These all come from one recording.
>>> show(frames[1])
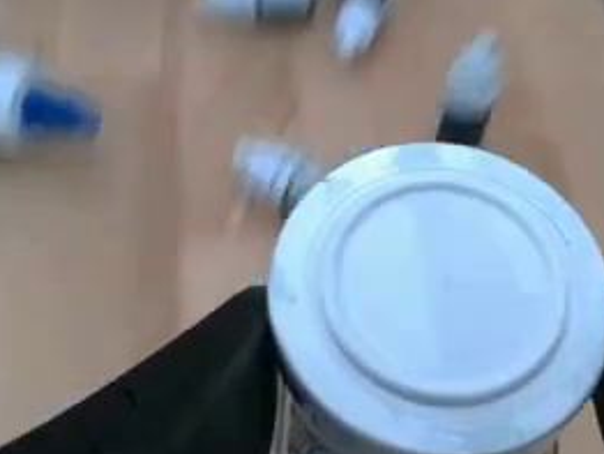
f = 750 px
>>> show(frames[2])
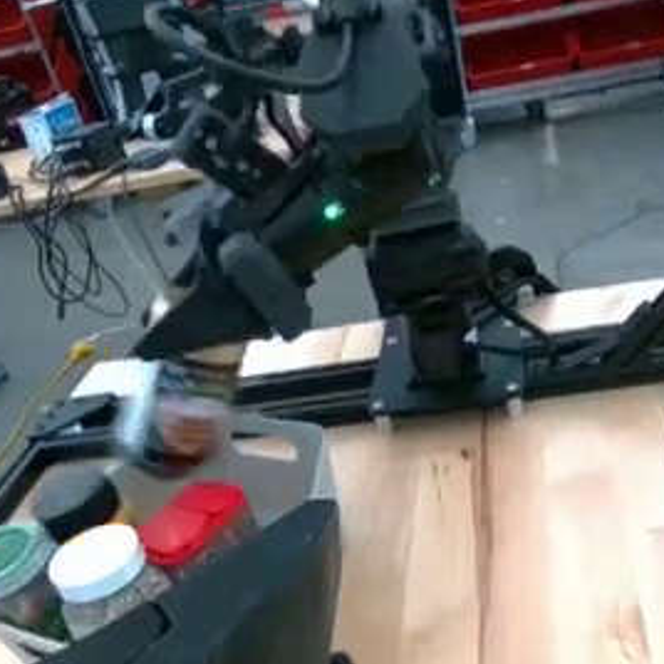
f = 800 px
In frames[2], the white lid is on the left.
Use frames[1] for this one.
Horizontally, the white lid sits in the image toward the right.
